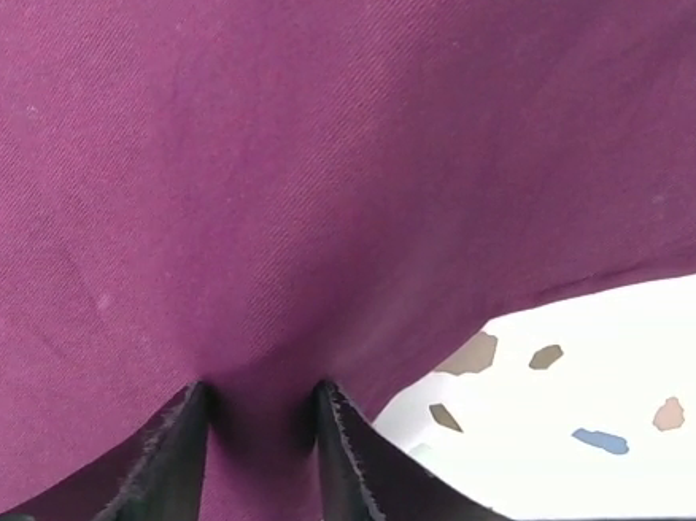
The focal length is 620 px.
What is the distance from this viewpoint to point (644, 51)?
15.9 cm

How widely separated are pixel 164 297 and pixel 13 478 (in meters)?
0.076

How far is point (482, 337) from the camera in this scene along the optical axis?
189 mm

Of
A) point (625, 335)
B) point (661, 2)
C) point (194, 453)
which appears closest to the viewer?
point (194, 453)

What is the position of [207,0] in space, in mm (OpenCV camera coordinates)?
(-30, -56, 133)

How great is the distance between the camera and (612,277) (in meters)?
0.177

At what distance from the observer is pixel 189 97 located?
0.138 meters

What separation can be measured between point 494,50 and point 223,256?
72 mm

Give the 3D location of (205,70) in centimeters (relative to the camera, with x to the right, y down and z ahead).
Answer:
(-3.1, -4.2, 13.5)

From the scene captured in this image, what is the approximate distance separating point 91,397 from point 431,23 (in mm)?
124

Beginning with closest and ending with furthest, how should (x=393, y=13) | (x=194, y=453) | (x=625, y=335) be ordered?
1. (x=194, y=453)
2. (x=393, y=13)
3. (x=625, y=335)

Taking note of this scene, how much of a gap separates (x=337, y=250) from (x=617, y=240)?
8.5cm

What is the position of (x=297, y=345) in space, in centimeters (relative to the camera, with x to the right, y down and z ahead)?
(-1.1, 1.9, 13.5)

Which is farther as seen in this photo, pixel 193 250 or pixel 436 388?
pixel 436 388

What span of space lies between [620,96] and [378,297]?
0.261ft

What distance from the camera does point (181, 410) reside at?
4.64 inches

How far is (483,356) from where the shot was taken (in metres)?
0.191

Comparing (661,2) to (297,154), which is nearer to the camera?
(297,154)

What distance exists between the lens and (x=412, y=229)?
14.3cm

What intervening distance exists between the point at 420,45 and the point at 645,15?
0.067 meters

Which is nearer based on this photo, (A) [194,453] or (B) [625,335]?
(A) [194,453]

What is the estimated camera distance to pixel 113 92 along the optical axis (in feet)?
0.468

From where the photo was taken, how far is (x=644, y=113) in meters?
0.163
